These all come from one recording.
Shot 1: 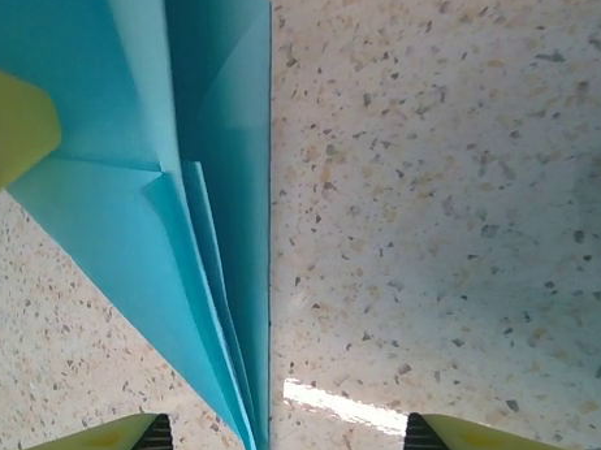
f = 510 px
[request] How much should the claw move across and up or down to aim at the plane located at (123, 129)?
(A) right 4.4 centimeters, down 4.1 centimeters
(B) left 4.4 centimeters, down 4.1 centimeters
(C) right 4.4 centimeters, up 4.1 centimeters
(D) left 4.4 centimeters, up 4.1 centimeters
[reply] D
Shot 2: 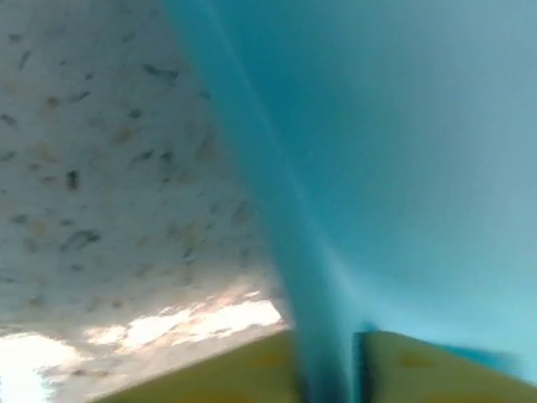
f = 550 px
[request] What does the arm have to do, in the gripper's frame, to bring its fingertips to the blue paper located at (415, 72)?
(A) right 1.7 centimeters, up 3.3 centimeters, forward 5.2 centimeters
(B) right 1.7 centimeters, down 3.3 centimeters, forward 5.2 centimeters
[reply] A
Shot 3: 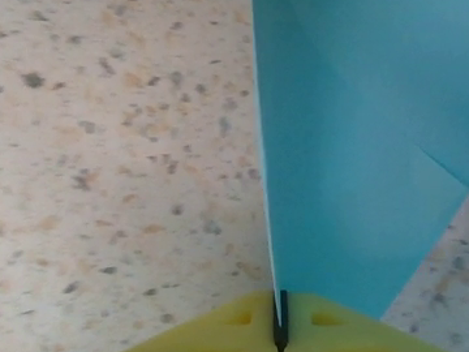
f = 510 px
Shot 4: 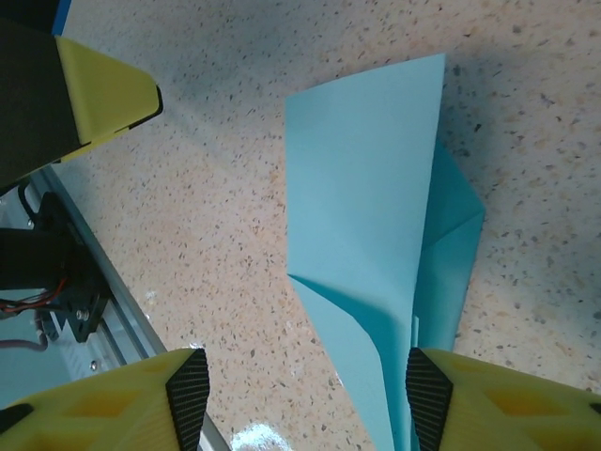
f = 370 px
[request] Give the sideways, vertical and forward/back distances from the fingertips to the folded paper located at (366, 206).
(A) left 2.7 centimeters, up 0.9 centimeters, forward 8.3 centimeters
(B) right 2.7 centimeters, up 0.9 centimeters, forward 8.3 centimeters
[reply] B
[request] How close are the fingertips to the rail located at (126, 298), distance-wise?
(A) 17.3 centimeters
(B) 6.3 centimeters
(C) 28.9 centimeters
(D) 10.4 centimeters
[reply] C
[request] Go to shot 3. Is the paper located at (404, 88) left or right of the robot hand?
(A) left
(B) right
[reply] B
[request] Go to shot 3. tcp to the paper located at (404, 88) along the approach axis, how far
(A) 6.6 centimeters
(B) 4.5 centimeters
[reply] B
